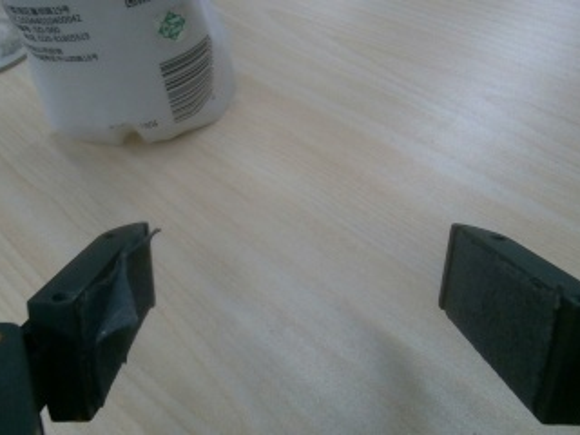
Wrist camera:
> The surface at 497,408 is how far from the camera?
116 mm
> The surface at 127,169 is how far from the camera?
167 mm
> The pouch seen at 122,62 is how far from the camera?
133 mm
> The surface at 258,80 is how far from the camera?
209 mm
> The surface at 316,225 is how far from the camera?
153 mm
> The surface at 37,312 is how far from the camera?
60 mm
